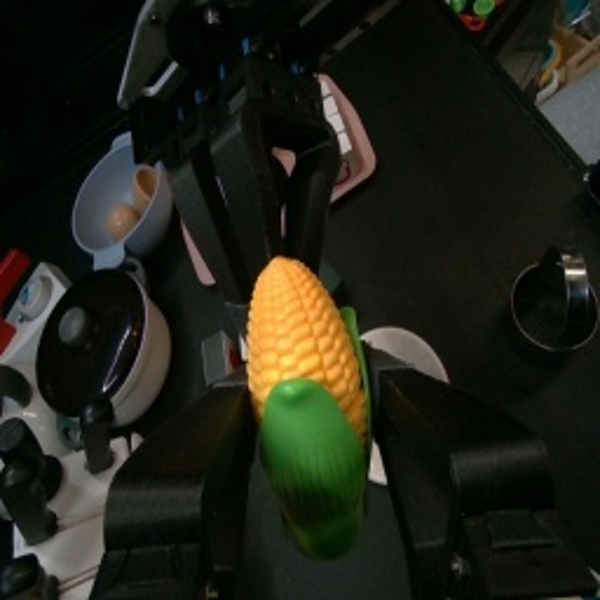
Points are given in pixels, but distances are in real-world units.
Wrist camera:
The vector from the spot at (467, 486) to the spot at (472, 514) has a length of 4 millimeters.
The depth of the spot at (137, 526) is 69 millimeters.
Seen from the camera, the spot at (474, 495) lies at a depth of 71 millimeters.
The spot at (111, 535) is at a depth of 69 millimeters.
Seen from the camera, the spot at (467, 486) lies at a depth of 71 millimeters.
